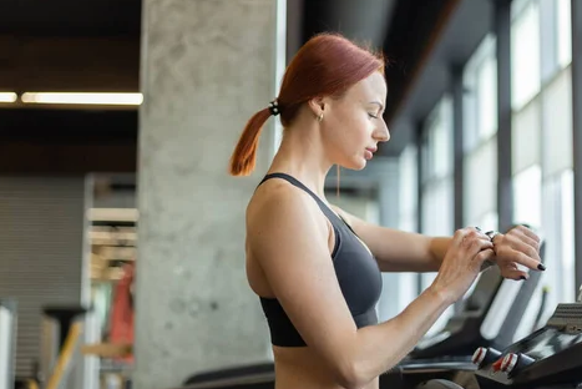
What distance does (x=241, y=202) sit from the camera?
3.68 m

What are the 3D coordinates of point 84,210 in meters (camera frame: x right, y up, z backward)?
(-2.32, -0.18, -11.35)

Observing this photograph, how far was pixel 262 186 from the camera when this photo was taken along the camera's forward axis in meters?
1.57

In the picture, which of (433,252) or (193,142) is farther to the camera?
(193,142)

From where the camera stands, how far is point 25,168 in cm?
1139

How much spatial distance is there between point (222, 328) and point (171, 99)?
856 mm

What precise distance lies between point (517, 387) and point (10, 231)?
1017 cm

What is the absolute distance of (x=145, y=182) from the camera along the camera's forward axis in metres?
3.65

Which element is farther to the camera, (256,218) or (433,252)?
(433,252)

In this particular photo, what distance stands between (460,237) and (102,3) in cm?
649

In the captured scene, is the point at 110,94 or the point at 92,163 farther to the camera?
the point at 92,163

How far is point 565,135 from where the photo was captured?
5.36 m

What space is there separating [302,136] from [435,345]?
62.7 inches

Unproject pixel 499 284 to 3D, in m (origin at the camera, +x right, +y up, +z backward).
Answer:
(0.65, -0.28, -3.12)

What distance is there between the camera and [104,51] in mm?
8519

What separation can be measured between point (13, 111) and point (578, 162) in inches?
274

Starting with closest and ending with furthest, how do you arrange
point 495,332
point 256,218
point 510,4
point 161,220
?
point 256,218 < point 495,332 < point 161,220 < point 510,4

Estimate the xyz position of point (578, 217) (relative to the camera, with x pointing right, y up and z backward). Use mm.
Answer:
(1336, -107, -4615)

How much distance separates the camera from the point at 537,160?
593 cm

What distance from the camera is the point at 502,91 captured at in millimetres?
6499

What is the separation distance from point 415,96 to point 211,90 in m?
6.20

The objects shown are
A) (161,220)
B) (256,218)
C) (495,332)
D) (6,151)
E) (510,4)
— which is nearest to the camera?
(256,218)

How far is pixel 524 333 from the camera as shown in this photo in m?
5.39
